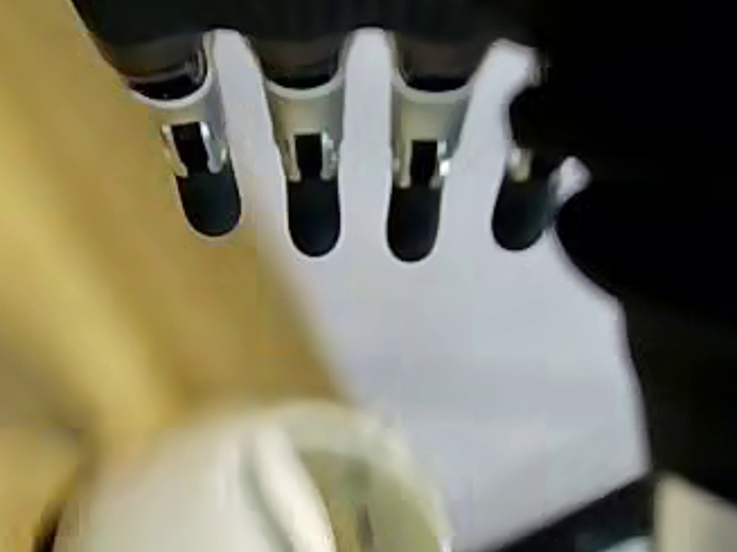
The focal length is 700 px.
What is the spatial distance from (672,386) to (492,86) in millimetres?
297

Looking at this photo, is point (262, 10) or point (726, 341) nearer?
point (726, 341)

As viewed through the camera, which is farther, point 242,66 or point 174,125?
point 242,66

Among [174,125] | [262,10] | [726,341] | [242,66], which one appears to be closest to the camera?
[726,341]

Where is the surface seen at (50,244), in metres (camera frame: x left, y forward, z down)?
(0.111, 0.259, -0.010)

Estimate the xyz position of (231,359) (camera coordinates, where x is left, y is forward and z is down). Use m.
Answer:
(0.056, 0.292, 0.035)

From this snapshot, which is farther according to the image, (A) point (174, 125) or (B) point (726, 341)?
(A) point (174, 125)

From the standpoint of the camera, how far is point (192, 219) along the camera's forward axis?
0.607ft

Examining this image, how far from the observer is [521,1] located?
62 millimetres

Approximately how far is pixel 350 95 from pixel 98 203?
124 millimetres

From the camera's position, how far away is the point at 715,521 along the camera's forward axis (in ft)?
0.235

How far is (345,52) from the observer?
14.4cm

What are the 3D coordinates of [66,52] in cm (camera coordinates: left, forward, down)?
(10.2, 26.1, -7.5)

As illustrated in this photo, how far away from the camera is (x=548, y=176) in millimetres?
134

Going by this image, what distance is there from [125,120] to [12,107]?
0.116ft

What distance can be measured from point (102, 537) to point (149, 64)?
0.116 m

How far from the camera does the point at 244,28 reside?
83 millimetres

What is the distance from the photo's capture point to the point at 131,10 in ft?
0.270

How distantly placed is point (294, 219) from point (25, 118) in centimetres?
12.3

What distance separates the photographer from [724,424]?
0.064m

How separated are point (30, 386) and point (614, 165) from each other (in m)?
0.199

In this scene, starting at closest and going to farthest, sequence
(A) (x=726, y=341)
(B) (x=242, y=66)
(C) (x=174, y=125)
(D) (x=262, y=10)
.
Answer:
(A) (x=726, y=341), (D) (x=262, y=10), (C) (x=174, y=125), (B) (x=242, y=66)

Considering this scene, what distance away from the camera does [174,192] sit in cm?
27.8
